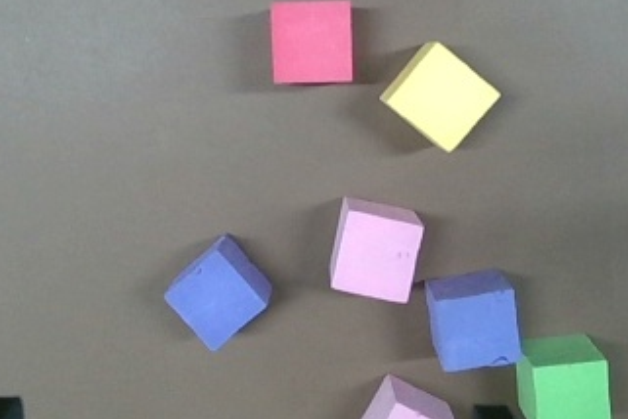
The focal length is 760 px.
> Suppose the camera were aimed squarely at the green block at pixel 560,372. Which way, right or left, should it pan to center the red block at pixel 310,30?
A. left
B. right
A
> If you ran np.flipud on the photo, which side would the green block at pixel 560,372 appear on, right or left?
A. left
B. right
B
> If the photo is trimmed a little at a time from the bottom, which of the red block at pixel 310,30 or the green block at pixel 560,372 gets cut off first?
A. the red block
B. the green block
B
